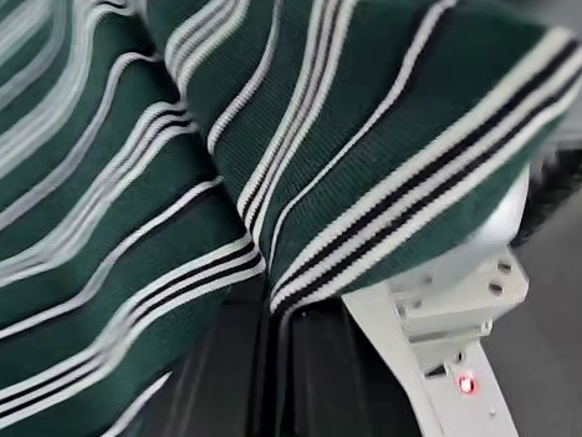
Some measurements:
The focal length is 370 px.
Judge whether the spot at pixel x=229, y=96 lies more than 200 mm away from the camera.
no
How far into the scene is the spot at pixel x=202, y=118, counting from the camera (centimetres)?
11.1
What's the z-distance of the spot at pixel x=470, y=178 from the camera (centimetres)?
6.5
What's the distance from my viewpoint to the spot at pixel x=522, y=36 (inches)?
2.8
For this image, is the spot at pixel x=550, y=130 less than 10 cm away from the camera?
yes
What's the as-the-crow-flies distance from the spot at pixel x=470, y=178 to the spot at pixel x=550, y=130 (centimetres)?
1.9
